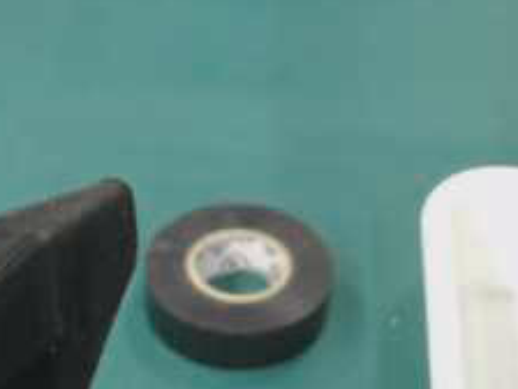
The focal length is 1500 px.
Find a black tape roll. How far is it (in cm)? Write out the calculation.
Position in the image: (237, 274)
Edge pixels: (149, 287), (331, 287)
Span in the image = 331 - 149 = 182 px
Real span: about 6.2 cm
Depth = focal length * real span / span in the image = 1500 * 6.2 / 182 = 51.1 cm
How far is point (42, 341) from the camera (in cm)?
12.9
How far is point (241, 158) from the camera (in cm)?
59.3
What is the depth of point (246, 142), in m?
0.60
